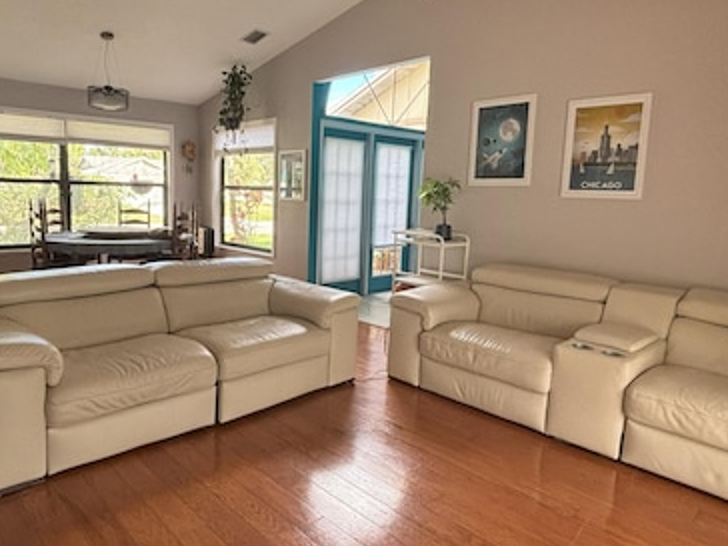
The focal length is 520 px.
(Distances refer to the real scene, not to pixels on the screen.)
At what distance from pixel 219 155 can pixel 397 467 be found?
218 inches

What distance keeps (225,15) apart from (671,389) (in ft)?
15.1

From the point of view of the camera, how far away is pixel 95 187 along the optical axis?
6.42 metres

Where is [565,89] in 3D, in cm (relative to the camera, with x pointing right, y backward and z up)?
(137, -380, 129)

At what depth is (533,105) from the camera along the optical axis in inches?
155

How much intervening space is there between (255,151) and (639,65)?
14.0 ft

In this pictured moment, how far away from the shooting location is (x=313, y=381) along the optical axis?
3.30m

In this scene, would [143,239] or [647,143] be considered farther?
[143,239]

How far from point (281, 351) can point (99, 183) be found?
4.82 meters

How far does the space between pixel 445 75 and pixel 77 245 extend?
3.51 meters

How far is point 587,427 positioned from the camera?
2.89 meters

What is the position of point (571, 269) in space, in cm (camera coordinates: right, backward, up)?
(144, -391, 3)

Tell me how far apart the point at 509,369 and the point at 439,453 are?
0.67 m

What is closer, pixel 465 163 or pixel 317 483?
pixel 317 483

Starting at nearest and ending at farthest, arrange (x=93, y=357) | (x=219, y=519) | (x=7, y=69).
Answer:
(x=219, y=519), (x=93, y=357), (x=7, y=69)

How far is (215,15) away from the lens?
478 cm

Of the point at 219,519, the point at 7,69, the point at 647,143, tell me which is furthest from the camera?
the point at 7,69

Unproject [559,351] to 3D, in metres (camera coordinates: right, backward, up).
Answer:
(1.03, -2.99, -0.42)

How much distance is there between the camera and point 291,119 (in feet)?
19.2

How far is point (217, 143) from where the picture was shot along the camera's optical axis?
6.98 metres

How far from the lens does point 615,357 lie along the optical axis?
2.86 m

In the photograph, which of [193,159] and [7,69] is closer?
[7,69]

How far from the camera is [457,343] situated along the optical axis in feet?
10.9
